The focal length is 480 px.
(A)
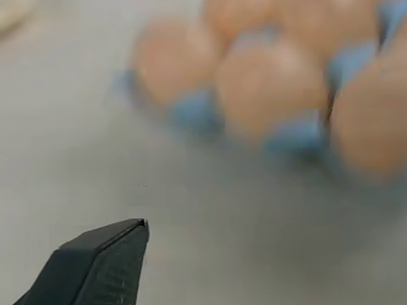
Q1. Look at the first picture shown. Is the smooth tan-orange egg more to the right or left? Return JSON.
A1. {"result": "right"}

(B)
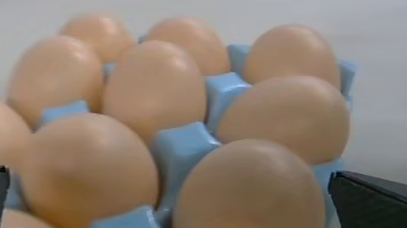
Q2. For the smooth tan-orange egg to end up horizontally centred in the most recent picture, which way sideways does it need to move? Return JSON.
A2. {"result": "right"}

